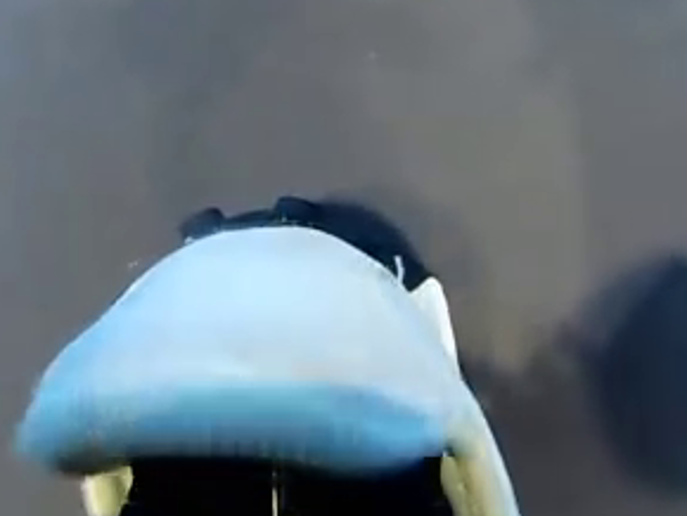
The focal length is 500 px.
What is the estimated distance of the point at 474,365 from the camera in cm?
15.8

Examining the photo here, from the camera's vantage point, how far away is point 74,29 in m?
0.175

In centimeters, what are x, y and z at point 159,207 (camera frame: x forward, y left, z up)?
(16.7, 6.4, 1.7)

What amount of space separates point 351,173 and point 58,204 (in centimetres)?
11.2

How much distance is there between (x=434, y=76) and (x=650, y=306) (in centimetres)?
11.4

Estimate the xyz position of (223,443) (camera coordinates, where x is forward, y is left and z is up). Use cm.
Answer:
(7.1, 1.7, -2.9)

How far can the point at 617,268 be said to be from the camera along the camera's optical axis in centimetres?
15.7

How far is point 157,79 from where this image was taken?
17.1 cm

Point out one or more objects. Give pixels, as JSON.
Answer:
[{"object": "white shoe", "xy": [257, 353]}]

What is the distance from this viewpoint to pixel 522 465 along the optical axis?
15.4 centimetres

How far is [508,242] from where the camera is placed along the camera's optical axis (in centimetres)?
16.0

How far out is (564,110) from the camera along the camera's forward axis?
16.2 centimetres

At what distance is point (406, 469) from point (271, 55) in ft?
0.478

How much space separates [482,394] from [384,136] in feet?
0.302

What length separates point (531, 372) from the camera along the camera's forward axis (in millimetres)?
156
